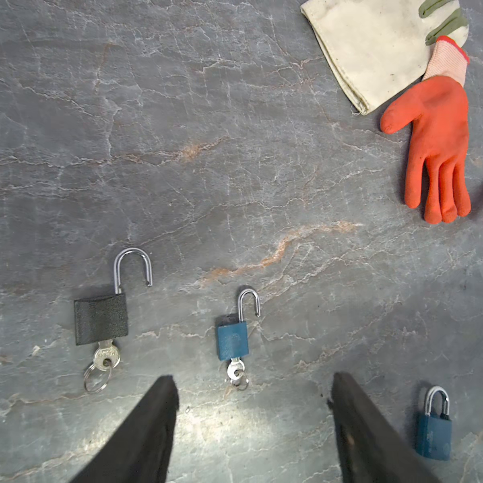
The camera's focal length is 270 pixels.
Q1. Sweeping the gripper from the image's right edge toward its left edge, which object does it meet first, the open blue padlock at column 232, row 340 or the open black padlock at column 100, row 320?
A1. the open blue padlock

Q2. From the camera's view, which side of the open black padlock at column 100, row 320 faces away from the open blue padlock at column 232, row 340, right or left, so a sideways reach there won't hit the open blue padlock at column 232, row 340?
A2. left

